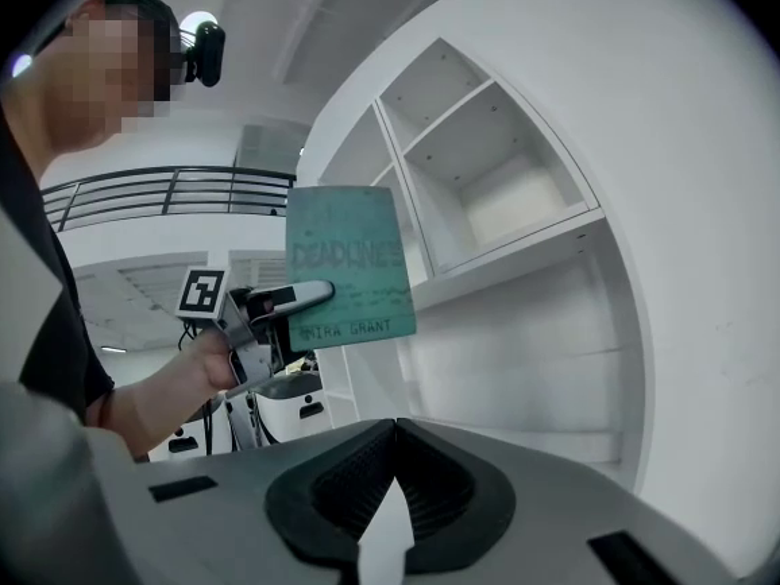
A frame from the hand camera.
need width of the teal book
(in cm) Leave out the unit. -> 16.5
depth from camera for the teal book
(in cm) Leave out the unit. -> 27.4
